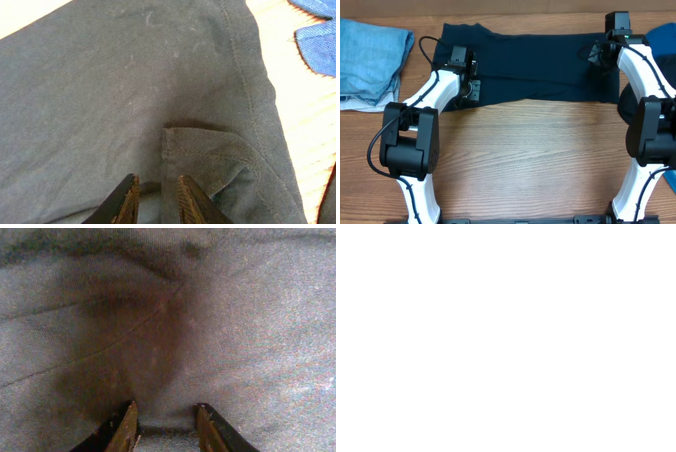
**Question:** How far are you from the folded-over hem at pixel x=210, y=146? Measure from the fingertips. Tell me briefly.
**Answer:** From the end effector fingertips to the folded-over hem at pixel x=210, y=146 it is 0.077 m.

